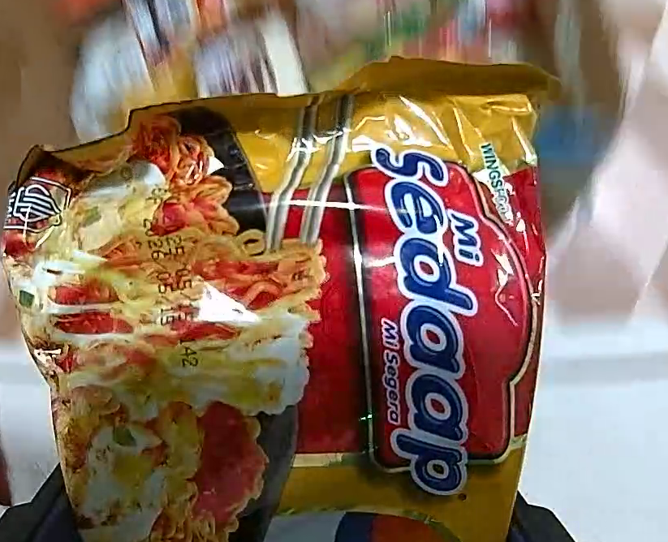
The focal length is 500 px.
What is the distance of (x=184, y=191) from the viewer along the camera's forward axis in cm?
8.0

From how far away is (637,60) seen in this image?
23.8 centimetres

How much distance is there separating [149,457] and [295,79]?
0.23 m

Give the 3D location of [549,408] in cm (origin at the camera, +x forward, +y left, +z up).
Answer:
(23.3, -11.1, -6.7)

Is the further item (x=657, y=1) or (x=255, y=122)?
(x=657, y=1)

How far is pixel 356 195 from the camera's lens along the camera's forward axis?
0.262ft

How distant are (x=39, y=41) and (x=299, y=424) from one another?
1.215 ft

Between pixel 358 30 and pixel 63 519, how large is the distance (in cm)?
25.6

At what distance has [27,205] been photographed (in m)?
0.08

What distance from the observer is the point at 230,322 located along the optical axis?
0.08 meters

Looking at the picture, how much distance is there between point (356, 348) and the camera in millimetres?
77

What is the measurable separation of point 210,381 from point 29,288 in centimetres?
3.7

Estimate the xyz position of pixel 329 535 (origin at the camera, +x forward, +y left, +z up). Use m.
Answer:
(0.078, 0.000, -0.045)

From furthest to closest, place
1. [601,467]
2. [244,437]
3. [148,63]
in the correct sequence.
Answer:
1. [148,63]
2. [601,467]
3. [244,437]

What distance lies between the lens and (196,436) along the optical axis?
7.6 centimetres

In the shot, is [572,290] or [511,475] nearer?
[511,475]

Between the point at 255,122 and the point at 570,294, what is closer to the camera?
the point at 255,122

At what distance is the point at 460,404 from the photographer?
7.8 centimetres

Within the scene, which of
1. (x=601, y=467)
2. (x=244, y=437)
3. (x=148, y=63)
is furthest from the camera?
(x=148, y=63)

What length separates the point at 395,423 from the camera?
78mm

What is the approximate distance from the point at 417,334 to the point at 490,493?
0.03m

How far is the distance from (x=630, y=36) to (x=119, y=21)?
33.4 centimetres

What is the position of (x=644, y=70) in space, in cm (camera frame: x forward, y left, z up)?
(23.6, -18.2, 12.0)
